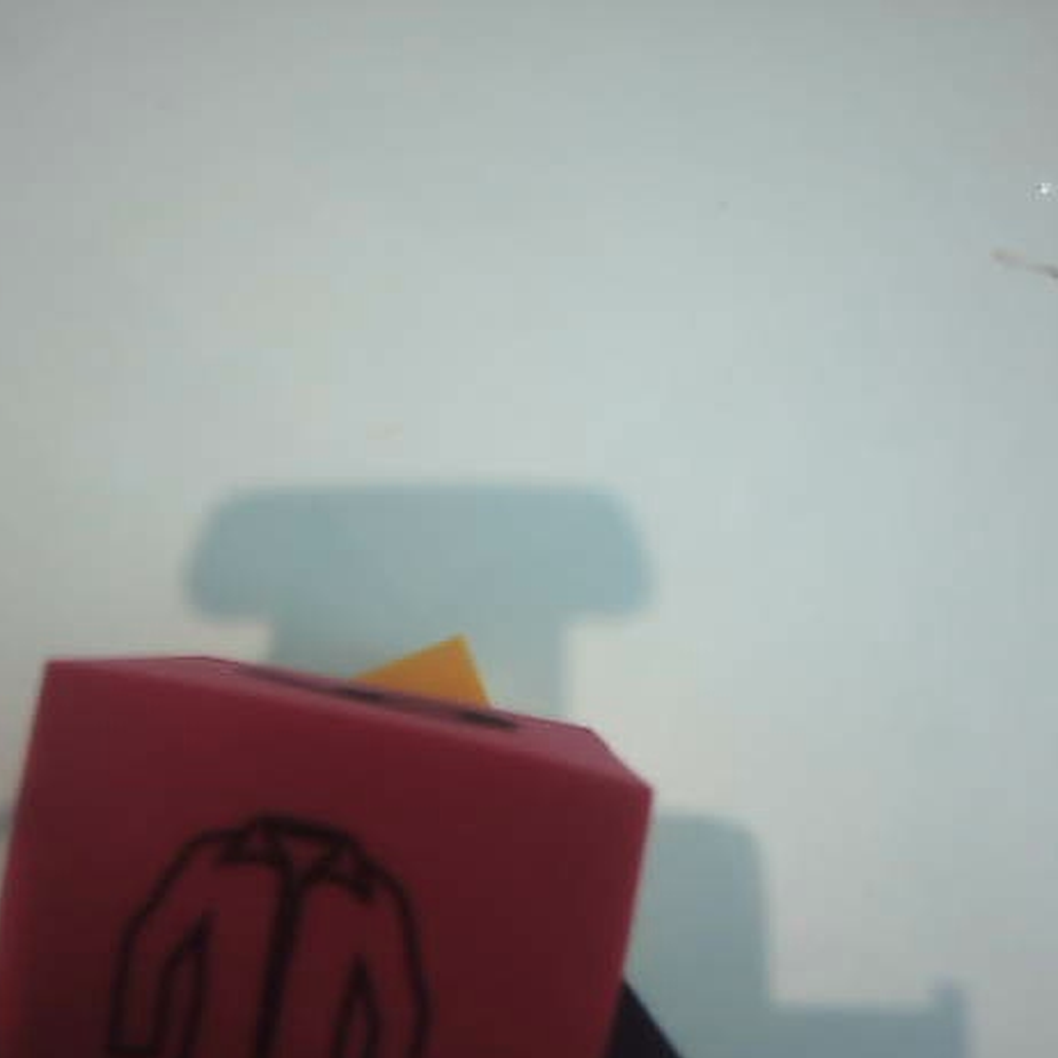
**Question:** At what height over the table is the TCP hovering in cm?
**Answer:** I'd estimate 9.4 cm.

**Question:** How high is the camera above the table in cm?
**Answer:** It's 19.5 cm up.

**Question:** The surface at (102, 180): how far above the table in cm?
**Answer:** Its height is 0.0 cm.

